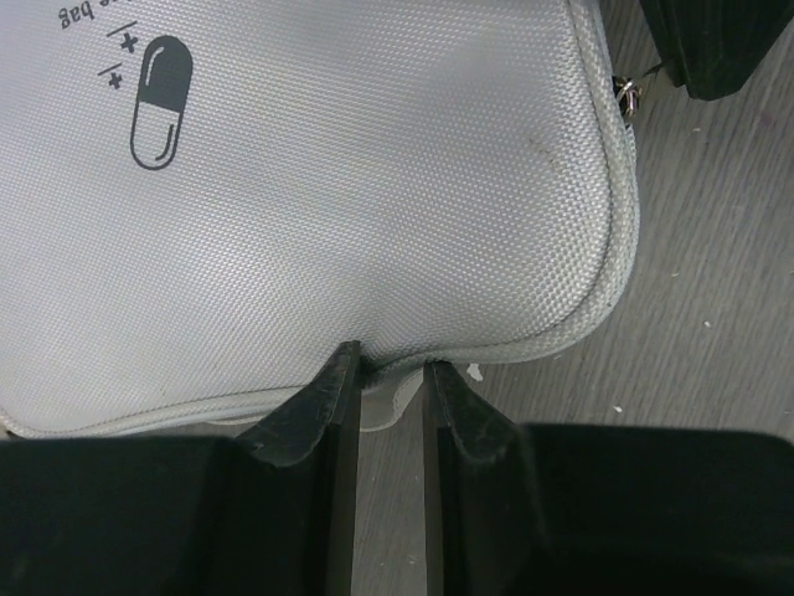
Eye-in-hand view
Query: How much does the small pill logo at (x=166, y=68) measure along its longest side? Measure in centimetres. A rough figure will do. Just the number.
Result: 4
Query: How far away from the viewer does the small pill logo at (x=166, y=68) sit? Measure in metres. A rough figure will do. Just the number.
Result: 0.15
